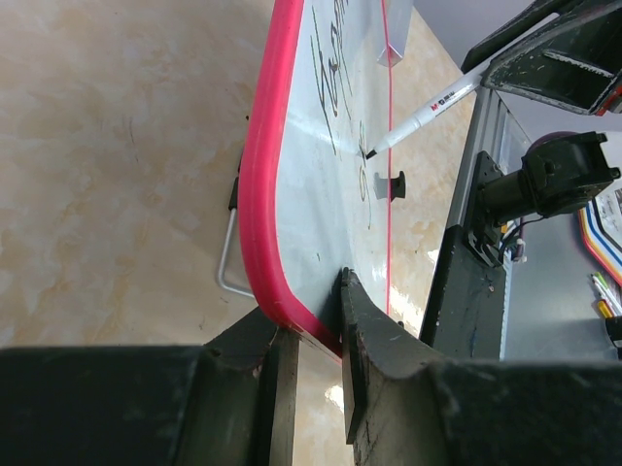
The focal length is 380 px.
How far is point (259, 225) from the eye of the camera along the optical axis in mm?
73

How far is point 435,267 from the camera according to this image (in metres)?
0.438

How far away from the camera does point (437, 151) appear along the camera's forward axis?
519 mm

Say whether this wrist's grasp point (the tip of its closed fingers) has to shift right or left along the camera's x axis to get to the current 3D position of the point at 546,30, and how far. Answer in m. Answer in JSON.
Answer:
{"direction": "right", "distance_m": 0.121}

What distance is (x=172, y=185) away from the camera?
0.244m

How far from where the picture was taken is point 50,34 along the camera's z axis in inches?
8.67

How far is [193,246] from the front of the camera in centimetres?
24.2

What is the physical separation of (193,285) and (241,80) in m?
0.173

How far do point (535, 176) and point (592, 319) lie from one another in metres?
0.445

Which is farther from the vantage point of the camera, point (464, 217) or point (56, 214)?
point (464, 217)

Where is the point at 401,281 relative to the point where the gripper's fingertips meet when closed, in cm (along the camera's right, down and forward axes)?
(8.7, 2.9, 23.8)

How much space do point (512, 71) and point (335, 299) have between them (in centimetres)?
17.3

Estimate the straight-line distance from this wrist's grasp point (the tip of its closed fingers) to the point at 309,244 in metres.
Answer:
0.052

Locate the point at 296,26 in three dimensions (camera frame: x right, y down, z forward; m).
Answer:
(-0.005, -0.051, 0.092)

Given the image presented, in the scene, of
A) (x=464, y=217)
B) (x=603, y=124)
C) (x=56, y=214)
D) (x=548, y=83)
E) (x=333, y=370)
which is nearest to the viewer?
(x=56, y=214)

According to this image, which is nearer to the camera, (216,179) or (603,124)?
(216,179)

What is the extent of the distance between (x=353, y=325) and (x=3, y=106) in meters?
0.218

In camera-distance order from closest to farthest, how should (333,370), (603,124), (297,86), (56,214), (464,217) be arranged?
1. (297,86)
2. (56,214)
3. (333,370)
4. (464,217)
5. (603,124)

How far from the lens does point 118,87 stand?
9.36 inches

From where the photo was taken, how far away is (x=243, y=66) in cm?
31.2

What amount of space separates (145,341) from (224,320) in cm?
4.9

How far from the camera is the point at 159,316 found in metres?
0.217

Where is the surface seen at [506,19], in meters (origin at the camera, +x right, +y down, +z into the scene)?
(0.319, -0.358, 0.627)

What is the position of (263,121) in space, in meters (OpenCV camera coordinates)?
(-0.010, -0.023, 0.076)

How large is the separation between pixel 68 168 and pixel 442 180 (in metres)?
0.428

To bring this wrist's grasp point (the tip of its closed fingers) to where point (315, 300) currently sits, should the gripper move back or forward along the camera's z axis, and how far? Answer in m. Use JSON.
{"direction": "back", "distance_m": 0.049}

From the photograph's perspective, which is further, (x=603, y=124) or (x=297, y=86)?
(x=603, y=124)
